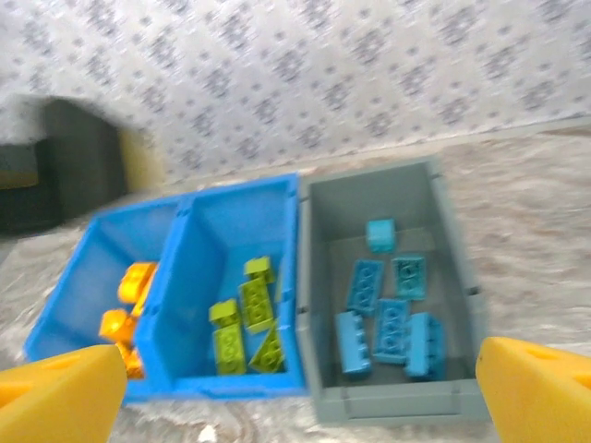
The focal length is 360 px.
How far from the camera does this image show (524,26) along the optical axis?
0.459m

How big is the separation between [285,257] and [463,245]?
0.167 m

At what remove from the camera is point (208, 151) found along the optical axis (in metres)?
0.660

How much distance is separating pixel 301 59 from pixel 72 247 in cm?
53.0

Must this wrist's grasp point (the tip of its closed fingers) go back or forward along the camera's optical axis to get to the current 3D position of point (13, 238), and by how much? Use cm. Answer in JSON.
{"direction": "forward", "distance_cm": 7.1}

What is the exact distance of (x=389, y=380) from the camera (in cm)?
36.7

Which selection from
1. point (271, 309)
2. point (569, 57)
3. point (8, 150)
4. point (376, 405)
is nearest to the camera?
point (8, 150)

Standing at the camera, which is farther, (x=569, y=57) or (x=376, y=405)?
(x=569, y=57)

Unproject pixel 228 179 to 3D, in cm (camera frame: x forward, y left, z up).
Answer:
(67.5, 12.8, 7.9)

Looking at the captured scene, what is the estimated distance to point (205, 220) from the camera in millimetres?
492

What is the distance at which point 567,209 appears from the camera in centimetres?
43.6

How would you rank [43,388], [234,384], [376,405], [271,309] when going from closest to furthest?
[43,388] < [376,405] < [234,384] < [271,309]

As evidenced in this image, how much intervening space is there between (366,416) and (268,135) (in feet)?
1.497

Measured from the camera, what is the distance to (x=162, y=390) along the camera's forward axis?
1.222 feet

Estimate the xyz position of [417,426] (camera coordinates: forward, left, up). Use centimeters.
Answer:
(33.7, -11.4, -19.4)

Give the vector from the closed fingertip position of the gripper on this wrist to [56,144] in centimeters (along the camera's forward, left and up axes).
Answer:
(7.4, 11.3, 7.2)

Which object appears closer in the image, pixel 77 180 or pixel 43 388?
pixel 43 388

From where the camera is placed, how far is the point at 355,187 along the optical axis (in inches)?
16.68

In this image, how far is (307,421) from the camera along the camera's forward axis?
368 mm

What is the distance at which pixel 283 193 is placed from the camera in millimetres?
452

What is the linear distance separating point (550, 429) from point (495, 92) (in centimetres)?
57.0

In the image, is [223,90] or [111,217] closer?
[111,217]

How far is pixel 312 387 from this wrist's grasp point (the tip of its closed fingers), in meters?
0.252

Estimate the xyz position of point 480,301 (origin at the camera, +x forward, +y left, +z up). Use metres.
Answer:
(0.286, -0.147, -0.063)

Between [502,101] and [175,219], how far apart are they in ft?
1.649

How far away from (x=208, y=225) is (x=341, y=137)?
0.892 ft

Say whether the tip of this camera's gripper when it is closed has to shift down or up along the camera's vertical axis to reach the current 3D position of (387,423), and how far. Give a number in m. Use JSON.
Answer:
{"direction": "down", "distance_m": 0.141}
